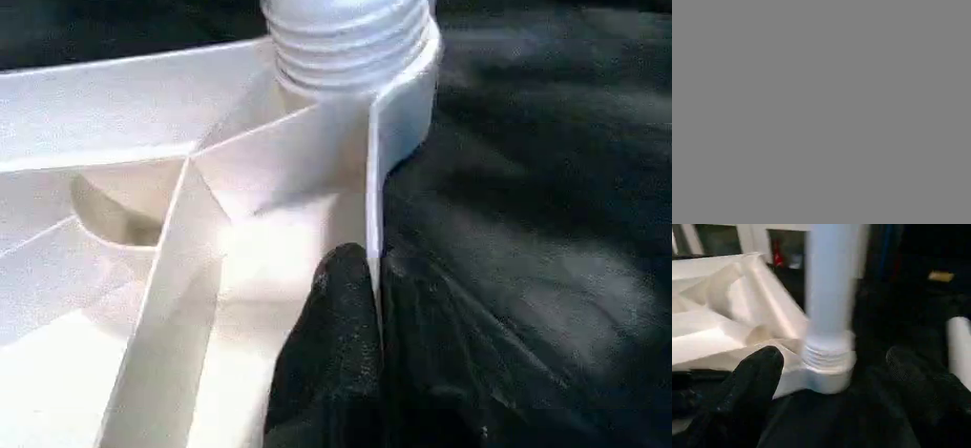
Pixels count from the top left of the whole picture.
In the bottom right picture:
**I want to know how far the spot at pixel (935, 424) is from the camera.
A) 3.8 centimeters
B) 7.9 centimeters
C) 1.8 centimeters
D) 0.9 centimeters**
B

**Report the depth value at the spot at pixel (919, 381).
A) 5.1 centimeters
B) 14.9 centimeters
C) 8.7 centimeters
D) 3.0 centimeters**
C

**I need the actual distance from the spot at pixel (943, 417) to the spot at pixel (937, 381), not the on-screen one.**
1.4 centimeters

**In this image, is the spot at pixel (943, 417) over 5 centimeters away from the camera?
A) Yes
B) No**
A

